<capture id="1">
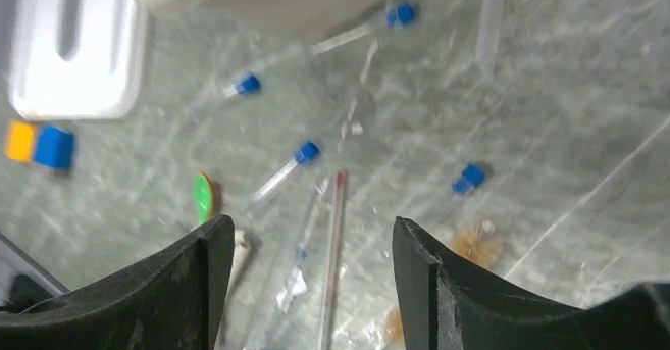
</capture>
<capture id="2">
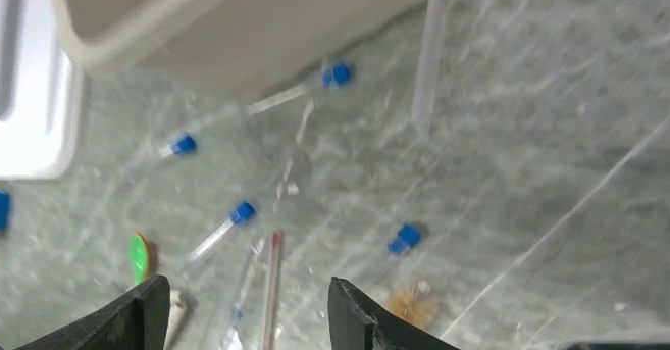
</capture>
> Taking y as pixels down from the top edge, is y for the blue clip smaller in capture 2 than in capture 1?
no
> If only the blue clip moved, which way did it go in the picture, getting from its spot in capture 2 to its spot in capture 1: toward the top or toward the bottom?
toward the top
